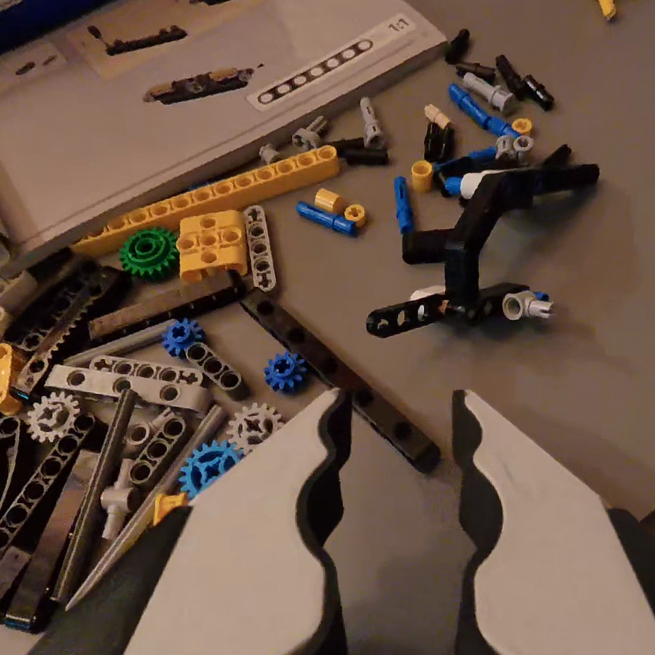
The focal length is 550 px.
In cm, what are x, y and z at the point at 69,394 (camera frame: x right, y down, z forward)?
(-8.2, 2.5, 19.2)

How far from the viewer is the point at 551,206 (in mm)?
203

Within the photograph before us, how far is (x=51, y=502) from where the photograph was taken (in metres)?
0.170

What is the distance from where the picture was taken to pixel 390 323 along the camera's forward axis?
6.37 inches

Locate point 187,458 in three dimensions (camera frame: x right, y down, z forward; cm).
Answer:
(-4.1, 4.1, 16.9)

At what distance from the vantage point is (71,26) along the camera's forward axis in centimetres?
30.7

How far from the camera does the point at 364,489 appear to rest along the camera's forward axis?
156 mm

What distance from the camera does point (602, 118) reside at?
8.76 inches

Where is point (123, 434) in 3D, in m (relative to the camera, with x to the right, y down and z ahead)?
(-0.060, 0.035, 0.173)

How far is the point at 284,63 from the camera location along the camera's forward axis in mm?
265

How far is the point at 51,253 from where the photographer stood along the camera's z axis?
221 millimetres

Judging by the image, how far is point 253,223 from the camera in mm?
220
